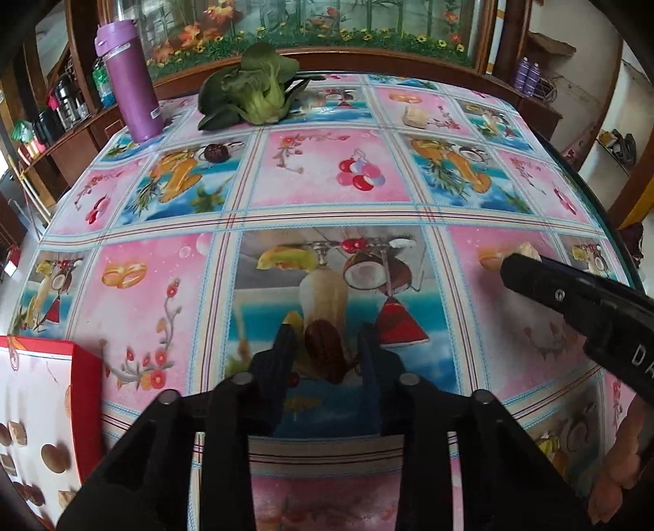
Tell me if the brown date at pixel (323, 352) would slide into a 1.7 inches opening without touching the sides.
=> Yes.
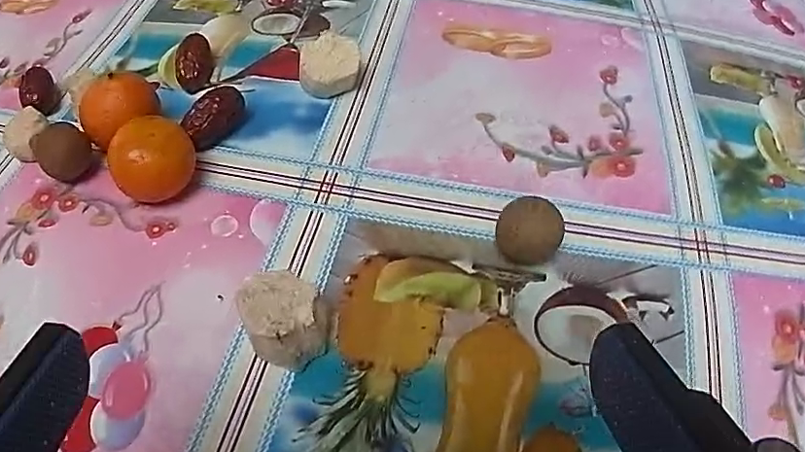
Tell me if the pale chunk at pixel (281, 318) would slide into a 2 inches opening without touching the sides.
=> Yes.
